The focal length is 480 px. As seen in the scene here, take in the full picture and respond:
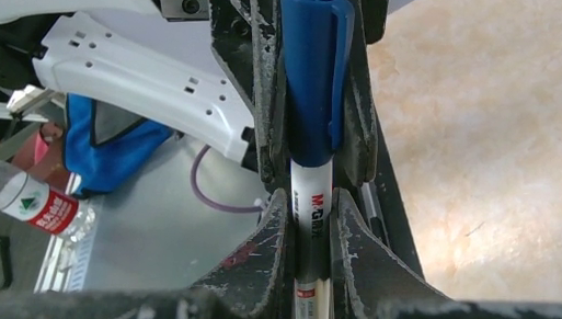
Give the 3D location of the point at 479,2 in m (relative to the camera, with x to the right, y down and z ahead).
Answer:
(0.251, -0.198, 0.566)

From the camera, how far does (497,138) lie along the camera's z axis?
45.3 cm

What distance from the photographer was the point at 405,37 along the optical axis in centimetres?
61.4

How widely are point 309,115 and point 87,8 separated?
288 mm

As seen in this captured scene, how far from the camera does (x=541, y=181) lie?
1.323ft

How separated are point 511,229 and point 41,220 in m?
0.662

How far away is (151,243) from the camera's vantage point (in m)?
0.699

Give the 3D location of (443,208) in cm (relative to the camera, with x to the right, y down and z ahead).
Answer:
(15.9, 4.8, 45.1)

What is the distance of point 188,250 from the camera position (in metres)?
0.640

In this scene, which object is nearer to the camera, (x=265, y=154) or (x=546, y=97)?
(x=265, y=154)

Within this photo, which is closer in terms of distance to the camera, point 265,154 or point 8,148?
point 265,154

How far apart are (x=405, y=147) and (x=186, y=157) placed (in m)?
0.377

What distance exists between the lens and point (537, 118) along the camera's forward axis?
43.5cm

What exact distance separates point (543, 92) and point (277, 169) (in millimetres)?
438

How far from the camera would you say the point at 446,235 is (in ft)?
1.427

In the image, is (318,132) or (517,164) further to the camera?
(517,164)

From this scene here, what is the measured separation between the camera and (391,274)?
3.21 inches

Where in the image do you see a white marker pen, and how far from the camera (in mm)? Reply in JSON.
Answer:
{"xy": [313, 66], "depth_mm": 94}
